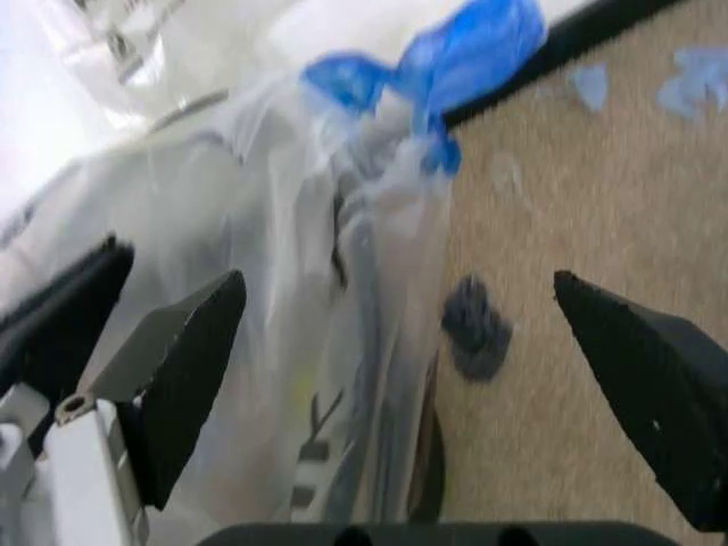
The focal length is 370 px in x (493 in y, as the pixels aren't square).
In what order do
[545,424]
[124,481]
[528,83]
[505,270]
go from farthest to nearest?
[528,83] > [505,270] > [545,424] > [124,481]

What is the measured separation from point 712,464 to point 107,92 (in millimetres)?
432

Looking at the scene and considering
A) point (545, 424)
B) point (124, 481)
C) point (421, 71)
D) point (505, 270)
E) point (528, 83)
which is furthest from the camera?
point (528, 83)

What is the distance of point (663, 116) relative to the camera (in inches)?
15.18

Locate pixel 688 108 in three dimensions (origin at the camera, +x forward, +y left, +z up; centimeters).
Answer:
(37.8, -34.3, 13.1)

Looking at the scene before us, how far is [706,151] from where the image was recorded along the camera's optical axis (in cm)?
35.8

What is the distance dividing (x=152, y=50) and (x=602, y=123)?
18.17 inches

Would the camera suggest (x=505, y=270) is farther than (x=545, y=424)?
Yes

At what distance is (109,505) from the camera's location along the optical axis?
0.052 metres

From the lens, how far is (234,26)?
0.354m

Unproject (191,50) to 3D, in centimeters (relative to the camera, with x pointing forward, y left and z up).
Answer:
(33.3, 15.3, 15.4)

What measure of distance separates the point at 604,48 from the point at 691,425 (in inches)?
19.15

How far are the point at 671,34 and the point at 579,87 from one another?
0.102 meters

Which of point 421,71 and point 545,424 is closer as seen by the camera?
point 421,71

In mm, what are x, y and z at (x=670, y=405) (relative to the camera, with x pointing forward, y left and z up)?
(76, -66, -21)

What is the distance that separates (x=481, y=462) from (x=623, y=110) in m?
0.329

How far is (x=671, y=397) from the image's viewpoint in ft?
0.251

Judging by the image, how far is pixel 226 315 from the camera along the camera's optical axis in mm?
105

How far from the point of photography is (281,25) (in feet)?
1.208

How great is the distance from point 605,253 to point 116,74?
472mm

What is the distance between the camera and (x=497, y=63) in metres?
0.207

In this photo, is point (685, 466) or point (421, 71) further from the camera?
point (421, 71)

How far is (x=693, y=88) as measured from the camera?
383 mm
